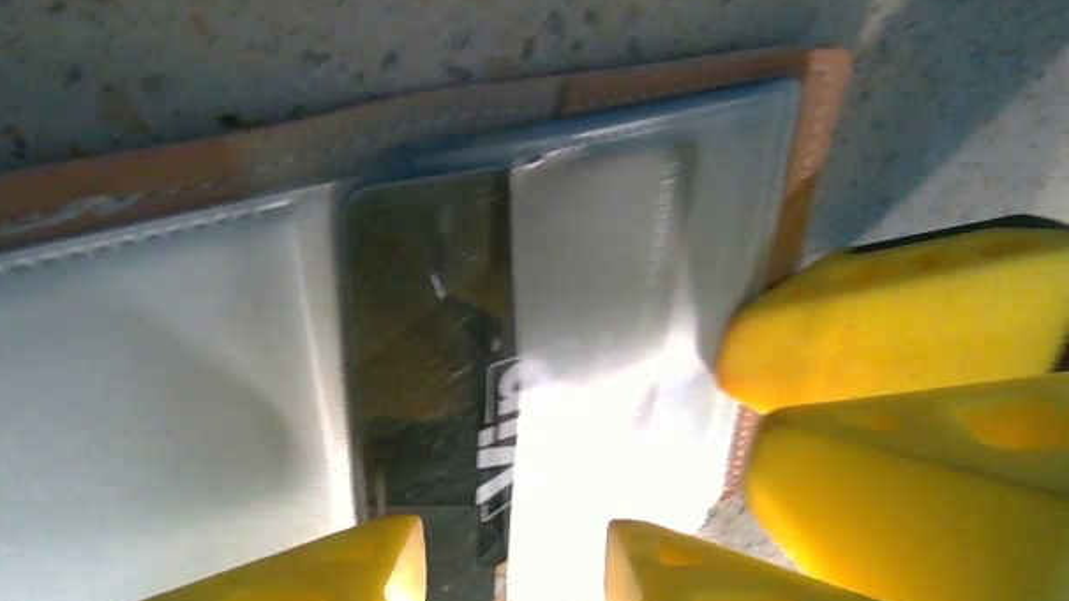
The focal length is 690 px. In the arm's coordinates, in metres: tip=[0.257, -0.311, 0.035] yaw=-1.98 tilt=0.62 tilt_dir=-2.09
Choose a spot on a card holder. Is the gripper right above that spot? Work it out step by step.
Card holder: at (117, 409)
Going straight down, the gripper lands at: (460, 491)
Offset right in the picture: about -0.039 m
Offset up in the picture: about 0.032 m
Picture right, in the arm's axes = (cos(yaw), sin(yaw)) = (cos(-1.98), sin(-1.98)) = (-0.398, -0.917)
Picture up, in the arm's axes = (-sin(yaw), cos(yaw)) = (0.917, -0.398)
Move = offset right * picture right + offset up * picture up = -0.039 * (-0.398, -0.917) + 0.032 * (0.917, -0.398) = (0.045, 0.023) m
Target = tip + move = (0.257, -0.311) + (0.045, 0.023) = (0.302, -0.288) m
Distance to move = sqrt(0.045^2 + 0.023^2) = 0.051 m
Lined up (within 0.02 m)? 0.051 >= 0.02, so no
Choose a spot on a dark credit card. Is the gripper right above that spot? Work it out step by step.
Dark credit card: at (427, 390)
Going straight down, the gripper lands at: (460, 491)
Offset right in the picture: about -0.004 m
Offset up in the picture: about 0.020 m
Picture right, in the arm's axes = (cos(yaw), sin(yaw)) = (cos(-1.98), sin(-1.98)) = (-0.398, -0.917)
Picture up, in the arm's axes = (-sin(yaw), cos(yaw)) = (0.917, -0.398)
Move = offset right * picture right + offset up * picture up = -0.004 * (-0.398, -0.917) + 0.020 * (0.917, -0.398) = (0.020, -0.004) m
Target = tip + move = (0.257, -0.311) + (0.020, -0.004) = (0.277, -0.315) m
Distance to move = sqrt(0.020^2 + (-0.004)^2) = 0.02040 m
Lined up (within 0.02 m)? 0.02040 >= 0.02, so no
